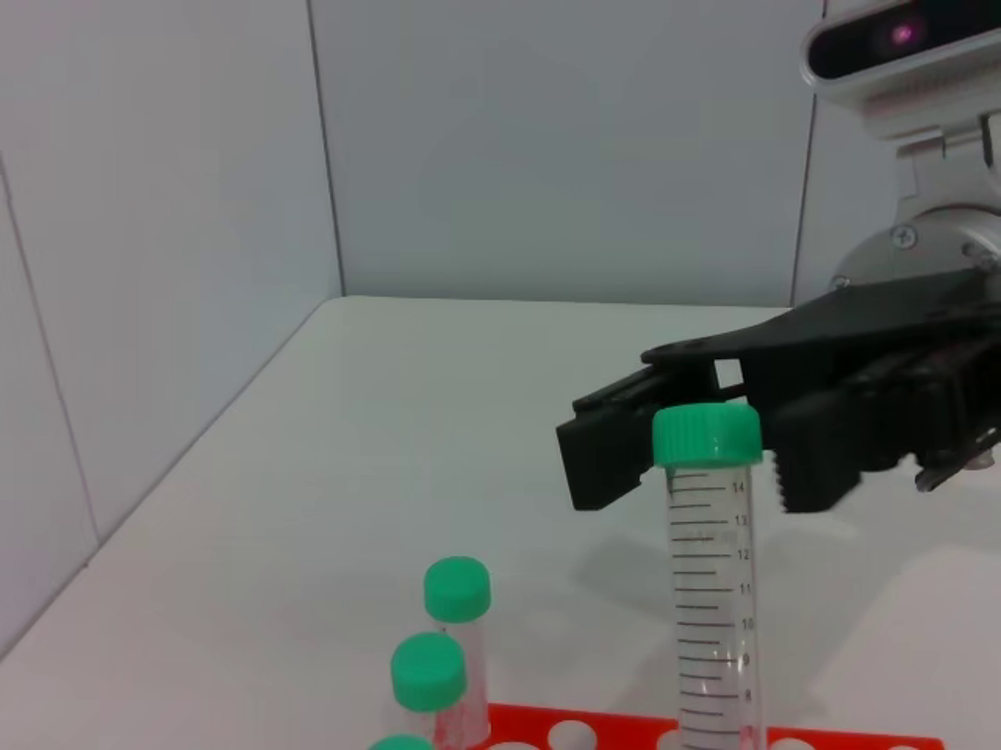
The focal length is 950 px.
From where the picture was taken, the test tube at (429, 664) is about 26.0 centimeters away.
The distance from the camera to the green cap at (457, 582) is 29.1 centimeters.
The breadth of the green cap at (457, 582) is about 2.0 centimeters.
